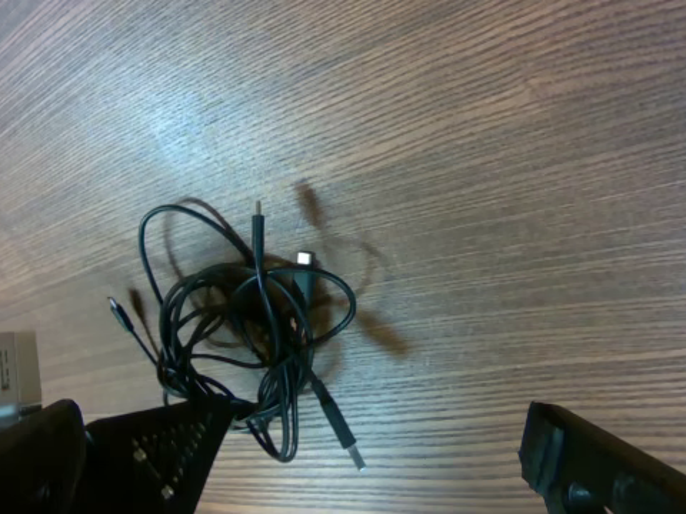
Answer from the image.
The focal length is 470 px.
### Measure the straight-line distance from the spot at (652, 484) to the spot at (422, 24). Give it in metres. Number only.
0.183

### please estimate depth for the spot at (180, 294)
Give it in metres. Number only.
0.285

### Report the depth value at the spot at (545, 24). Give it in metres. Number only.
0.183

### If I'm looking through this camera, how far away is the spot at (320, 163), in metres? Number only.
0.235

